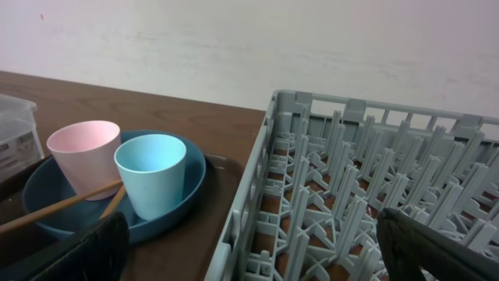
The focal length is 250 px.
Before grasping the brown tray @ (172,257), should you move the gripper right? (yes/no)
no
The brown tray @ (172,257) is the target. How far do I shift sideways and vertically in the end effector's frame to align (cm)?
left: 8.0 centimetres, down: 15.4 centimetres
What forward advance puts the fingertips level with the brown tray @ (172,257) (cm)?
12.0 centimetres
